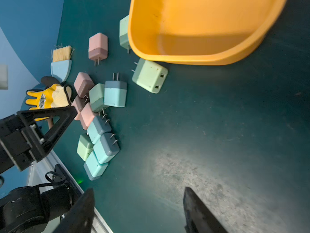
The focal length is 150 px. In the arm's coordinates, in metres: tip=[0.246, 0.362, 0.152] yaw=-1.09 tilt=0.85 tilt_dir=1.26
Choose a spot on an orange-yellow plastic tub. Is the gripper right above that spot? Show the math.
Orange-yellow plastic tub: at (200, 56)
Going straight down, the gripper lands at: (205, 163)
Gap right in the image ≈ 0.018 m (as if seen from straight overhead; perspective puts the point's pixel left of the landing spot)
Gap up in the image ≈ 0.109 m
Image right, in the arm's axes = (cos(yaw), sin(yaw)) = (cos(-1.09), sin(-1.09)) = (0.462, -0.887)
Image up, in the arm's axes = (-sin(yaw), cos(yaw)) = (0.887, 0.462)
Move = gap right · image right + gap up · image up = 0.018 · (0.462, -0.887) + 0.109 · (0.887, 0.462) = (0.105, 0.034) m
Target = tip + move = (0.246, 0.362) + (0.105, 0.034) = (0.351, 0.396) m
Length of the move = √(0.105² + 0.034²) = 0.110 m
Lined up (within 0.02 m)? 0.110 ≥ 0.02, so no
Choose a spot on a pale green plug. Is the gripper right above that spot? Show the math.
Pale green plug: at (149, 75)
Going straight down, the gripper lands at: (205, 163)
Gap right in the image ≈ -0.069 m
Gap up in the image ≈ 0.121 m
Image right, in the arm's axes = (cos(yaw), sin(yaw)) = (cos(-1.09), sin(-1.09)) = (0.462, -0.887)
Image up, in the arm's axes = (-sin(yaw), cos(yaw)) = (0.887, 0.462)
Move = gap right · image right + gap up · image up = -0.069 · (0.462, -0.887) + 0.121 · (0.887, 0.462) = (0.075, 0.117) m
Target = tip + move = (0.246, 0.362) + (0.075, 0.117) = (0.321, 0.479) m
Length of the move = √(0.075² + 0.117²) = 0.139 m
Lined up (within 0.02 m)? 0.139 ≥ 0.02, so no
